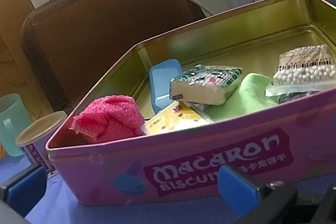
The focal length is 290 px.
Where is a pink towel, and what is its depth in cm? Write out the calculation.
Position in the image: (108, 118)
Edge pixels: (70, 126), (140, 112)
Size in the image = √((140 - 70)² + (126 - 112)²) = 71 px
Real size ≈ 7.1 cm
Depth = focal length · real size / size in the image = 290 · 7.1 / 71 = 29.0 cm
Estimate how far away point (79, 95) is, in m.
0.573
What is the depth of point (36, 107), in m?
0.599
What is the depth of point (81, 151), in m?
0.223
